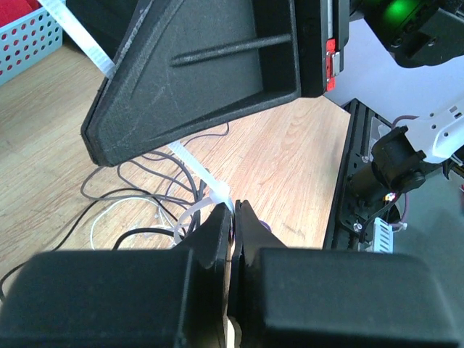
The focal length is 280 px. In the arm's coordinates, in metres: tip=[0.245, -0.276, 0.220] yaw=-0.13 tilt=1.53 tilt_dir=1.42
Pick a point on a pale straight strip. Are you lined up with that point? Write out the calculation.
Pale straight strip: at (96, 56)
Where the gripper would land, going straight down: (155, 301)
Gap right in the picture: about -0.065 m
Gap up in the picture: about 0.009 m
Picture right, in the arm's axes = (cos(yaw), sin(yaw)) = (cos(-0.13), sin(-0.13)) = (0.992, -0.130)
Picture up, in the arm's axes = (-sin(yaw), cos(yaw)) = (0.130, 0.992)
Move = gap right * picture right + gap up * picture up = -0.065 * (0.992, -0.130) + 0.009 * (0.130, 0.992) = (-0.063, 0.017) m
New position = tip + move = (0.245, -0.276) + (-0.063, 0.017) = (0.182, -0.259) m
Length of the move = sqrt((-0.063)^2 + 0.017^2) = 0.065 m
Lined up (within 0.02 m)? 0.065 >= 0.02, so no
